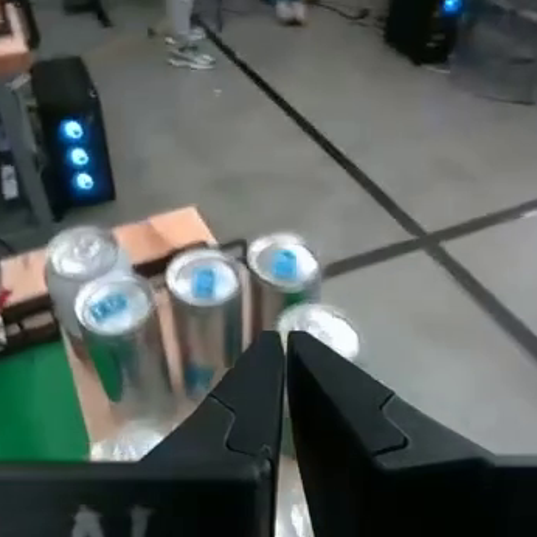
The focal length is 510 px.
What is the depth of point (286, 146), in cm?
246.4
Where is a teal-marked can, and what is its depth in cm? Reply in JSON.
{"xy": [114, 304], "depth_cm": 31.5}
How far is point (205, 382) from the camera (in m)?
0.377
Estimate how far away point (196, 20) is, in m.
3.580
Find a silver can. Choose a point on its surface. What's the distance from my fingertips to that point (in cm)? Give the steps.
Where the fingertips would meet: at (293, 356), depth ≈ 10.9 cm
Silver can: at (204, 273), depth ≈ 33.2 cm
Forward = object depth − fingertip depth = 33.2 − 10.9 = 22.3 cm
Right of the fingertips ≈ -3.7 cm
Down from the fingertips ≈ -1.6 cm
Distance = √(forward² + right² + down²) = √(22.3² + (-3.7)² + (-1.6)²) = 22.7 cm
